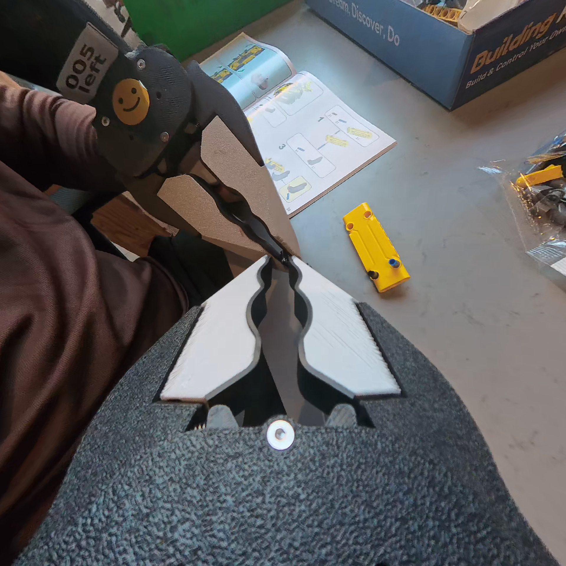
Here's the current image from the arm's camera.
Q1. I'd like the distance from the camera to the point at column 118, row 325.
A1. 24.6 cm

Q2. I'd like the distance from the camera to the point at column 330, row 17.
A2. 31.2 cm

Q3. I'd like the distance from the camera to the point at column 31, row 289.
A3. 20.7 cm

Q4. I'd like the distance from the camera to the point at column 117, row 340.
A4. 23.6 cm

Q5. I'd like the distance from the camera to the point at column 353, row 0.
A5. 25.8 cm

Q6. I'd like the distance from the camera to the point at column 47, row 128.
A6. 27.5 cm

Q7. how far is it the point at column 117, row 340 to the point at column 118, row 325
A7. 1.8 cm

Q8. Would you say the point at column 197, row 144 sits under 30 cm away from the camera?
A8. Yes

